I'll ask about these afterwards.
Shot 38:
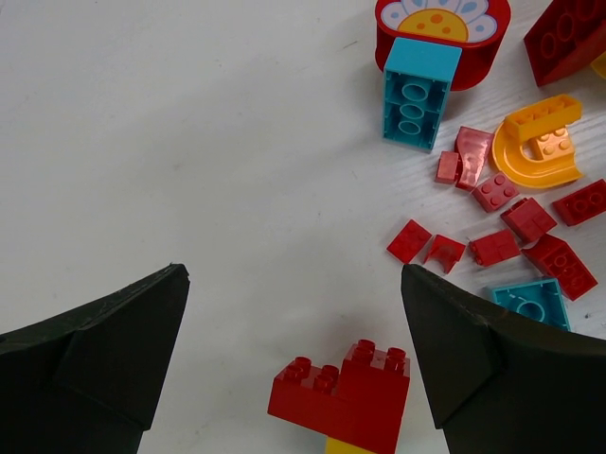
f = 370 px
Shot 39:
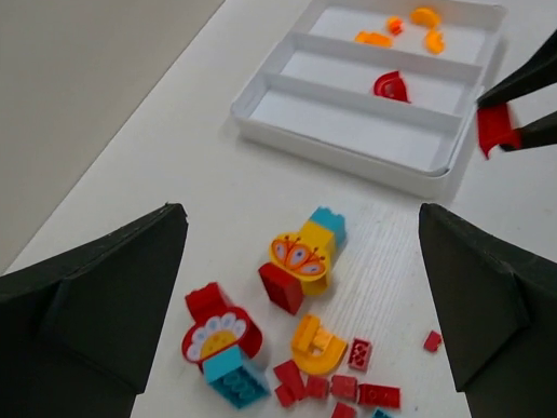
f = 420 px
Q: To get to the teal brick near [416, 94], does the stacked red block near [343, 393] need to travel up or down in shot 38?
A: up
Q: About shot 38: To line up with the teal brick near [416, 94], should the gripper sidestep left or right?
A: right
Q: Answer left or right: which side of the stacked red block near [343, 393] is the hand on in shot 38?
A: left
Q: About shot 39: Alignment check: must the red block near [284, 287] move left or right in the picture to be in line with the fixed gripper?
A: right
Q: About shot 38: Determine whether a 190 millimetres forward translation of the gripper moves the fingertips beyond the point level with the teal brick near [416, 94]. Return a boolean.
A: True
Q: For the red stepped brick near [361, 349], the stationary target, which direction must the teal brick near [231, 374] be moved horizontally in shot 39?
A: right
